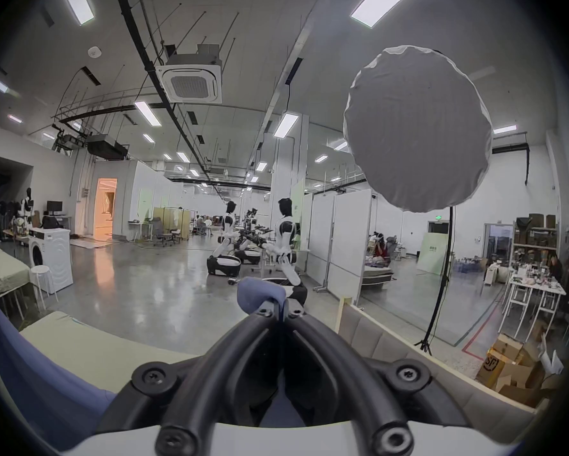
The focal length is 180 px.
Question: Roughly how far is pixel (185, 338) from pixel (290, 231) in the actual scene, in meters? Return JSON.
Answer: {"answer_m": 1.77}

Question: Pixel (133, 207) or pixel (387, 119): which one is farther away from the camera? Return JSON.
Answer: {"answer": "pixel (133, 207)"}

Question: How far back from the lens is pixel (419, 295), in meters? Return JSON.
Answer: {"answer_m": 3.16}

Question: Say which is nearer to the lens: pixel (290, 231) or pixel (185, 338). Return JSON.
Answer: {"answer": "pixel (185, 338)"}

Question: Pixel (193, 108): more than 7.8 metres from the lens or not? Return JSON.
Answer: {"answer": false}

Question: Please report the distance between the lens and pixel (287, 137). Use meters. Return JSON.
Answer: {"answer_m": 6.08}

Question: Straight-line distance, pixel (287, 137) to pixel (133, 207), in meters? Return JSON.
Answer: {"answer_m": 6.48}

